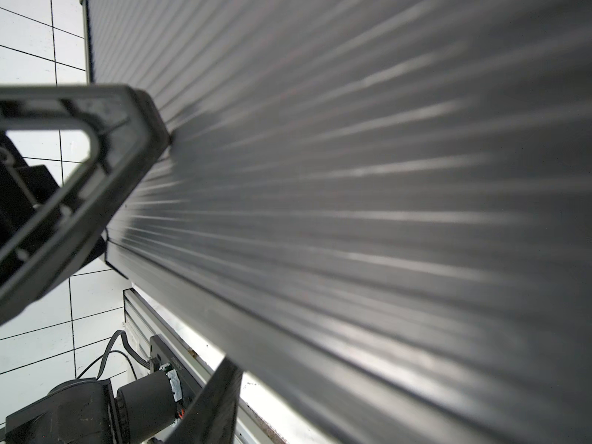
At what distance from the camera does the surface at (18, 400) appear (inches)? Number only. 17.2
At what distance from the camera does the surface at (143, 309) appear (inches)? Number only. 17.4
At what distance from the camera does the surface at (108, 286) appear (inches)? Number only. 20.0
